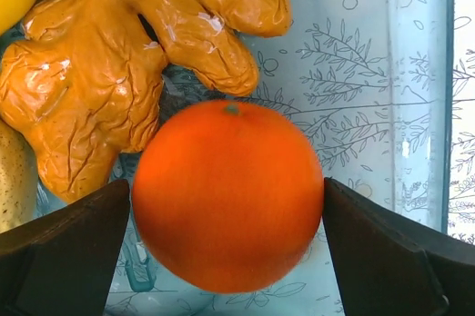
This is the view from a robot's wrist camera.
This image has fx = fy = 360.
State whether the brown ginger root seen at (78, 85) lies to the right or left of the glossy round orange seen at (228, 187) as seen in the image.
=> left
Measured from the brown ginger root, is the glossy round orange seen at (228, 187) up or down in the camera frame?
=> down
